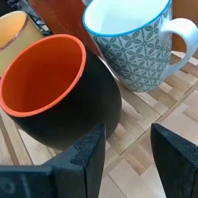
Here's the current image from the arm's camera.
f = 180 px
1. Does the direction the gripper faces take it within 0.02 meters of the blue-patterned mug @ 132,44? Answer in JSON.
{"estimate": false}
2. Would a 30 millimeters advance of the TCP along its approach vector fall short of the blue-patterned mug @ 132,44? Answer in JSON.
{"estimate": true}
